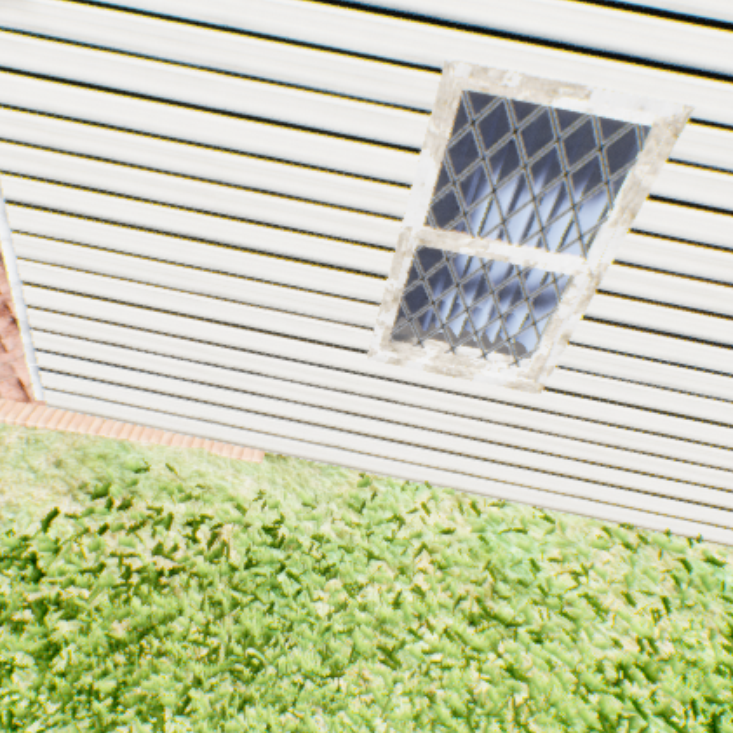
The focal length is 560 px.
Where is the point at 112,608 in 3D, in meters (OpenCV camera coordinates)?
(-1.25, 1.18, 2.61)

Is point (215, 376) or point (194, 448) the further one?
point (194, 448)

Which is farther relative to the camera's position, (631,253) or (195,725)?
(631,253)

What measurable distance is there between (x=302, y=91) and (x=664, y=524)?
362 centimetres

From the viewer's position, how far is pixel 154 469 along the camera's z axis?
3.50 metres

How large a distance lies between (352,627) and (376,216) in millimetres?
2102

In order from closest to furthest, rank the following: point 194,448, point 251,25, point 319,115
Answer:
point 251,25 → point 319,115 → point 194,448

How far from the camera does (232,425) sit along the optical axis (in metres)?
3.72

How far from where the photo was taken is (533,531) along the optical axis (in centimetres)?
384

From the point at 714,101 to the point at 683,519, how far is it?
272 centimetres

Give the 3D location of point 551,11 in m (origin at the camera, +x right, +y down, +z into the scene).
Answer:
(0.70, -1.38, 2.23)

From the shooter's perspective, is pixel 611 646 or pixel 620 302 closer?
pixel 620 302

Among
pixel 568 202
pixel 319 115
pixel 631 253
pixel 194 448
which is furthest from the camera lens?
pixel 194 448

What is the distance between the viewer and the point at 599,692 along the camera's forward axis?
9.44 ft

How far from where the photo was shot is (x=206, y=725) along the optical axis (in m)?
2.32

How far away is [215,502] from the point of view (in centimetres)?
339

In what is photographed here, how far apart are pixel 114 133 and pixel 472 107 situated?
174 centimetres

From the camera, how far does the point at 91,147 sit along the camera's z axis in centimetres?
262

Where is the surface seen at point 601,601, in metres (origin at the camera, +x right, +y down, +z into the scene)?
(1.36, 1.38, 3.42)

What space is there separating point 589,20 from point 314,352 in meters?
2.02

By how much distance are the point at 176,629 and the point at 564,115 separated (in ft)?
10.1

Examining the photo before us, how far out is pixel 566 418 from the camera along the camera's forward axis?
3.50 metres

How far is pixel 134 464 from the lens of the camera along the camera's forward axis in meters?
3.32
